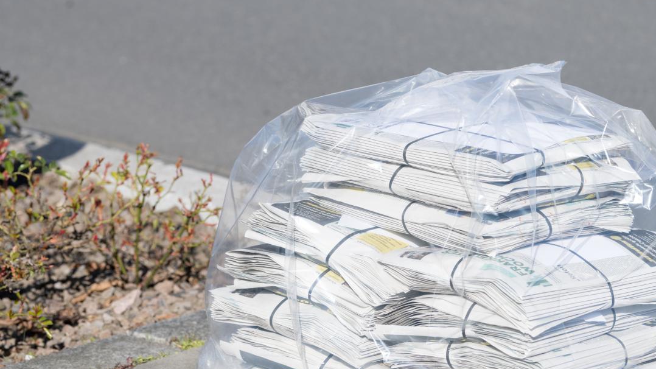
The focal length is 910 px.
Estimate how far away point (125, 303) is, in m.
3.52
